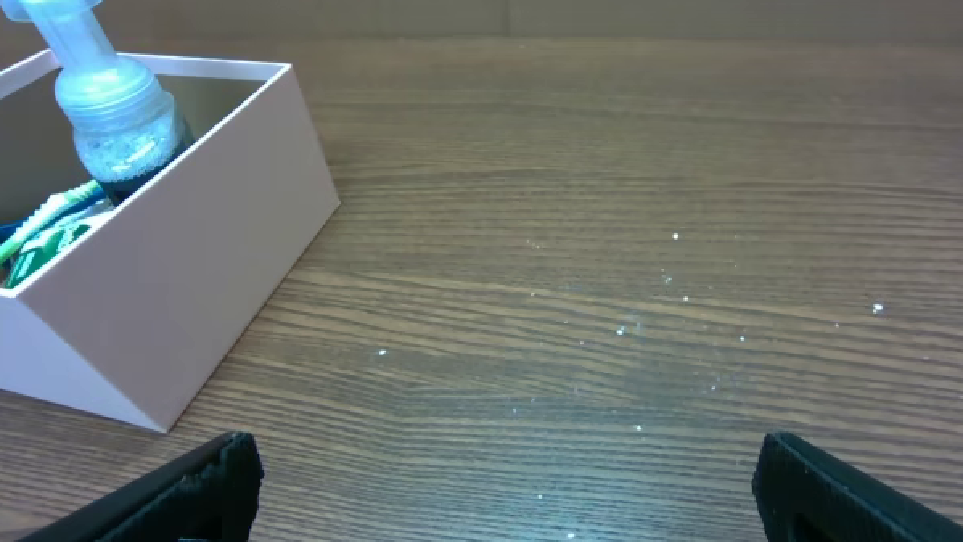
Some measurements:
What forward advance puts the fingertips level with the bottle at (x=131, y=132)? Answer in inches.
Approx. 7.0 inches

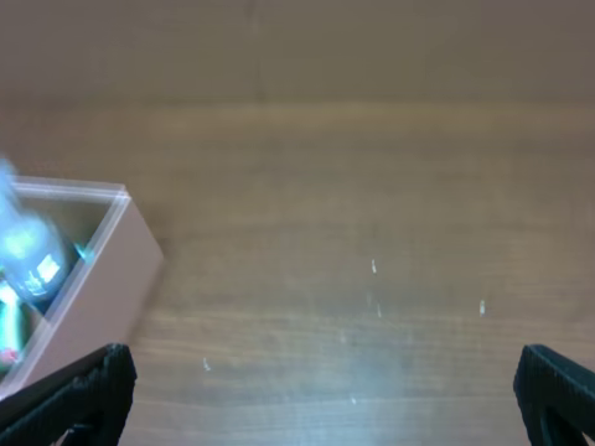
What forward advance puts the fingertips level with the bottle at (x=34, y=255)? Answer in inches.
Approx. 7.7 inches

